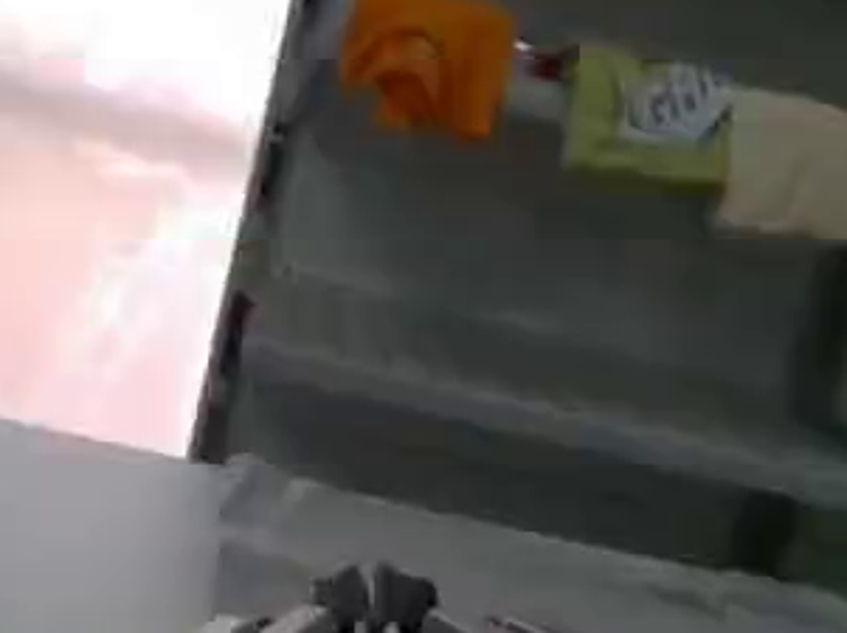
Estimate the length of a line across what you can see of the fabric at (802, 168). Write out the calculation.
Physical size ≈ 15.3 cm
Endpoints: (792, 236), (813, 102)
Size in the image = √((813 − 792)² + (236 − 102)²) = 136 px
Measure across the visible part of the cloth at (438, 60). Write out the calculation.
Physical size ≈ 18.1 cm
Endpoints: (345, 45), (509, 72)
Size in the image = √((509 − 345)² + (72 − 45)²) = 166 px
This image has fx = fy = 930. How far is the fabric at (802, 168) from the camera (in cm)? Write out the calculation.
Depth = focal length × physical size / size in the image = 930 × 15.3 / 136 = 104.6 cm
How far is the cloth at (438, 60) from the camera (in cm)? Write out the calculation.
Depth = focal length × physical size / size in the image = 930 × 18.1 / 166 = 101.4 cm
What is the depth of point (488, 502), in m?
1.518
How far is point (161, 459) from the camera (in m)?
0.549
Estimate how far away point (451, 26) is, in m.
1.000
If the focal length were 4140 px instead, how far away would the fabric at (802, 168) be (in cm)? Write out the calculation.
Depth = focal length × physical size / size in the image = 4140 × 15.3 / 136 = 465.8 cm
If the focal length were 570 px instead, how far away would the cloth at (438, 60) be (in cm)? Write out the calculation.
Depth = focal length × physical size / size in the image = 570 × 18.1 / 166 = 62.2 cm
